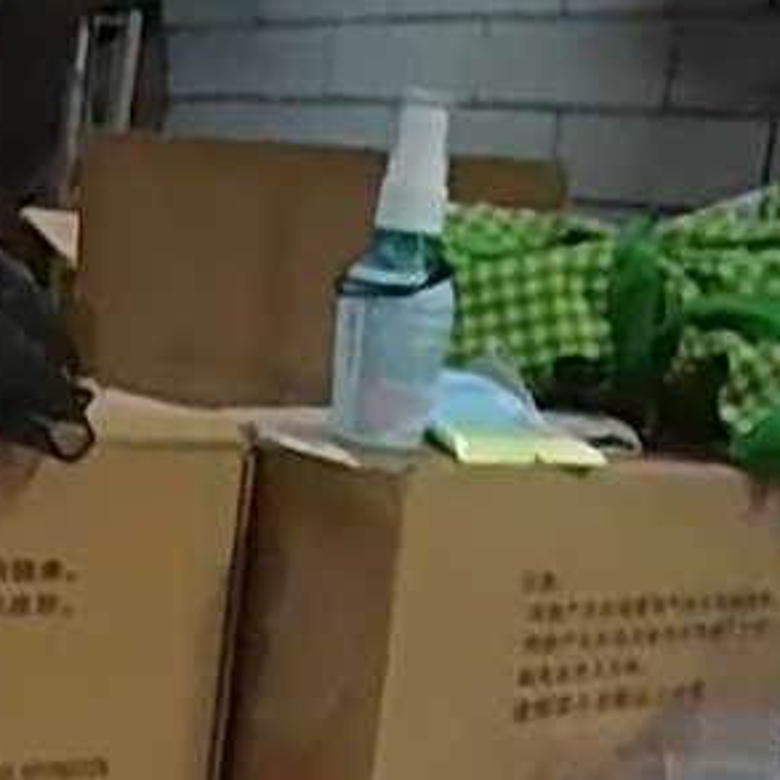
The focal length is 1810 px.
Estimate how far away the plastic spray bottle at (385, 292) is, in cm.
61.3
